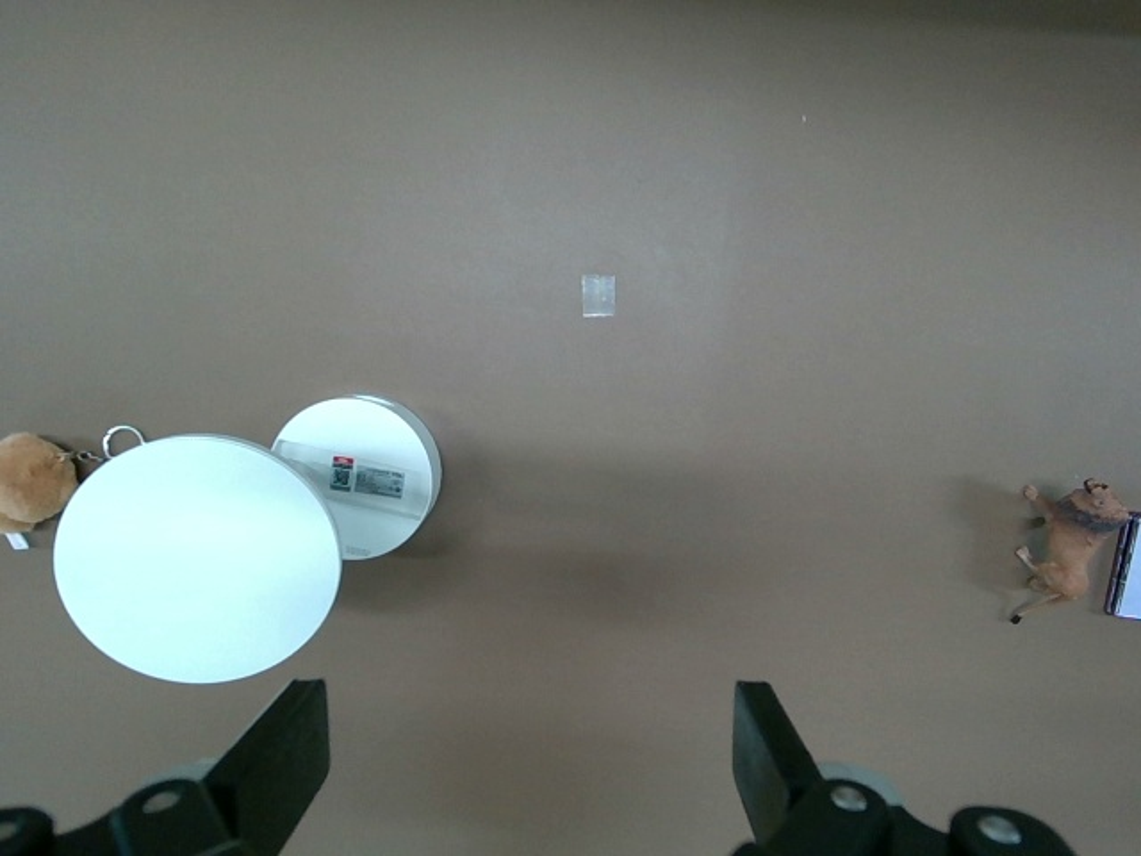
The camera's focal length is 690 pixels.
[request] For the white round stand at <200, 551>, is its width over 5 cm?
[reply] yes
